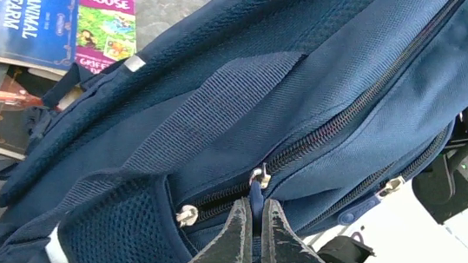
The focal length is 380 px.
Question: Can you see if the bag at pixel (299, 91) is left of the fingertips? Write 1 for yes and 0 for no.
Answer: 0

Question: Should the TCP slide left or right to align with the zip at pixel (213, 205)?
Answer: Left.

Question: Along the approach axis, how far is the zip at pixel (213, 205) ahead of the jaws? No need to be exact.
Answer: 23 millimetres.

